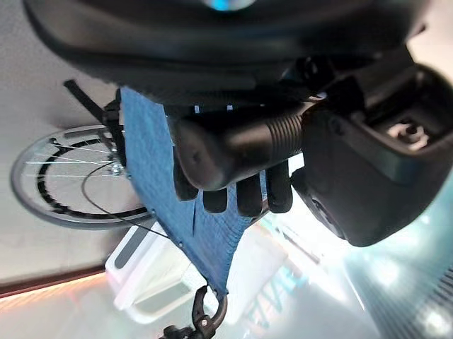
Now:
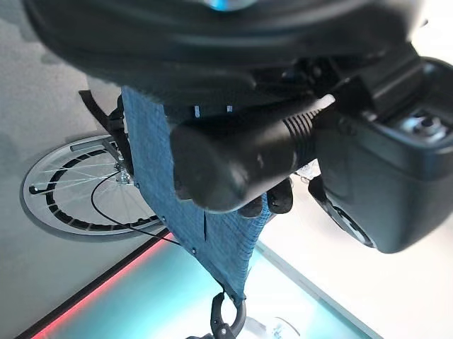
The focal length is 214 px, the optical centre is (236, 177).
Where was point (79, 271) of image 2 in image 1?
[31, 275]
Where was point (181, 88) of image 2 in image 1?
on the gripper
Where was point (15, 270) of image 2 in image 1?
out of view
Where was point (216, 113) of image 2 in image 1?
on the gripper
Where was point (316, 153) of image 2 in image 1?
on the gripper
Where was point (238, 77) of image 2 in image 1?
on the gripper
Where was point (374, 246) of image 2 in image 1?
on the gripper
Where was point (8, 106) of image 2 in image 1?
out of view
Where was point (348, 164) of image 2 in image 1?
on the gripper
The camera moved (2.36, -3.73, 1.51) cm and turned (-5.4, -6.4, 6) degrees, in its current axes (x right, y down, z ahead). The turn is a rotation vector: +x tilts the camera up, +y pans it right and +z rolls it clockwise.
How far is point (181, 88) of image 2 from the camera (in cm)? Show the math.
Match in image 1: it moves with the camera, so can't triangulate
Estimated depth ≈ 6.2 cm
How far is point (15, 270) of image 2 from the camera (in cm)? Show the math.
Match in image 1: out of view, so can't triangulate
Estimated depth ≈ 82.0 cm
